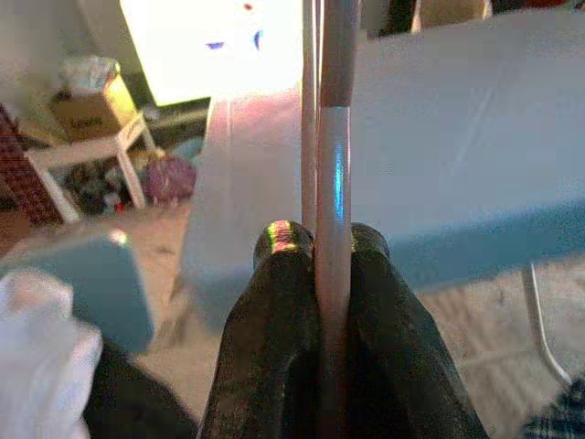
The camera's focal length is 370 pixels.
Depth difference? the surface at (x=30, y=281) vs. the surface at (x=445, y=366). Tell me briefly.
24.5 centimeters more distance.
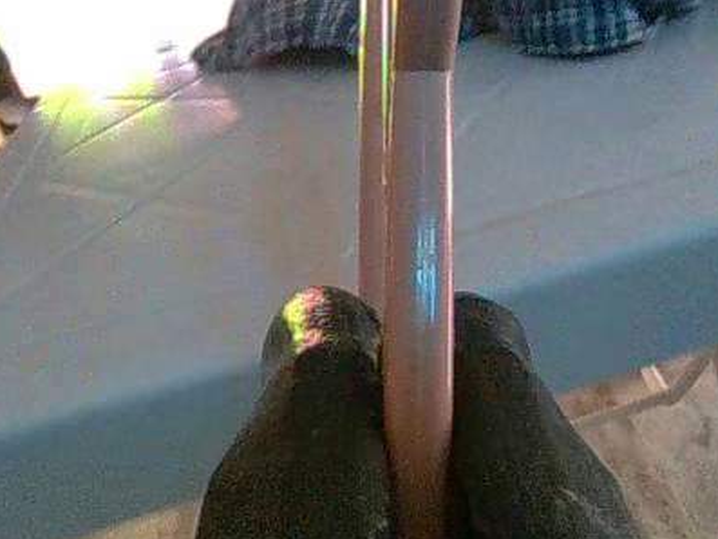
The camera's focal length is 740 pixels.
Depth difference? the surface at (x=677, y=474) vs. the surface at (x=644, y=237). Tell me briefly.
86.7 centimeters more distance.
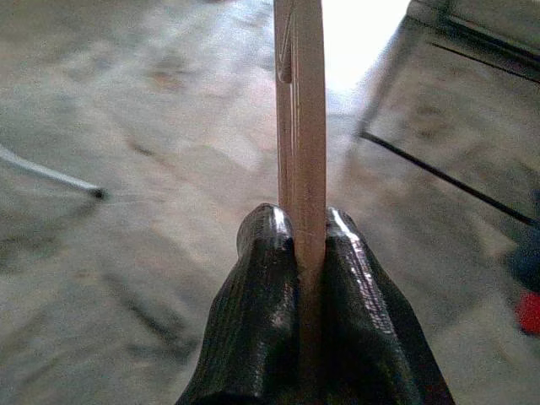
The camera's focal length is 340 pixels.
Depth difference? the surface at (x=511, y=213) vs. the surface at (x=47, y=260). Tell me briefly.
17.8 centimeters more distance.
